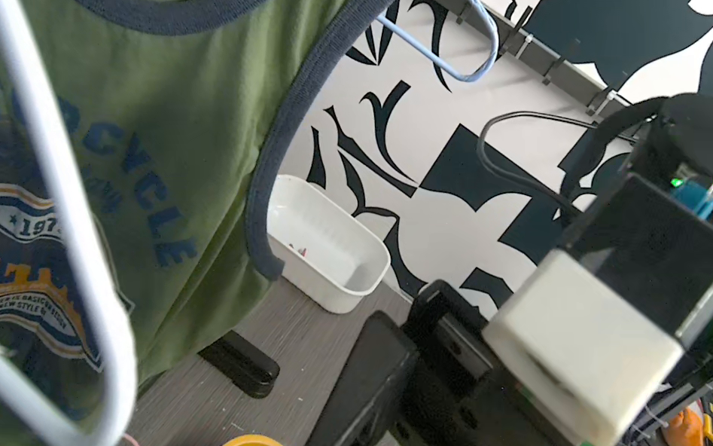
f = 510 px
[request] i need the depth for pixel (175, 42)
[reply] 11.5 inches
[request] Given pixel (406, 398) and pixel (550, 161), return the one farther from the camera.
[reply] pixel (550, 161)
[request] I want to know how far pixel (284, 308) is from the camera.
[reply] 30.4 inches
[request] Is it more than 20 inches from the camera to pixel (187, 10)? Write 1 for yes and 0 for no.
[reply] 0
